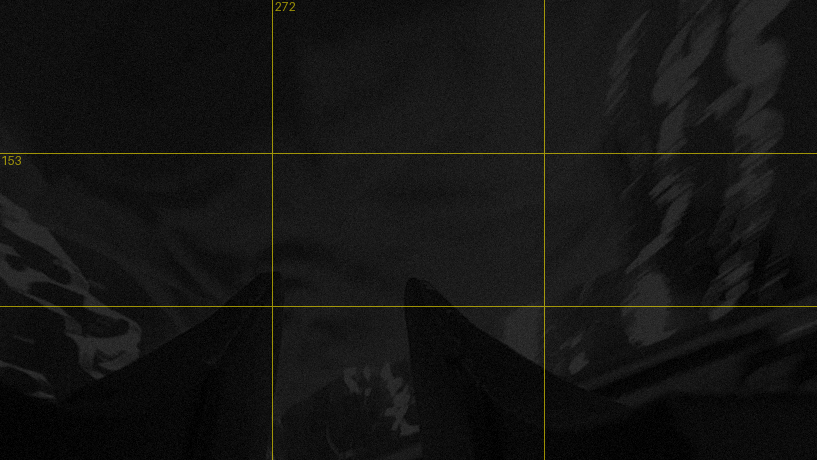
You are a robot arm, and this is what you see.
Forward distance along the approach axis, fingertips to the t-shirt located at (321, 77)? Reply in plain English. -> Roughly 0.076 m.
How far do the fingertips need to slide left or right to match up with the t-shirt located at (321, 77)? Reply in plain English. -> For the t-shirt located at (321, 77): 0.009 m to the left.
